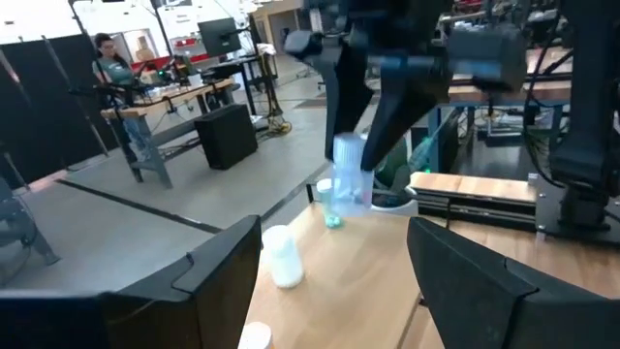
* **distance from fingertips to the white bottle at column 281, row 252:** 219 mm.
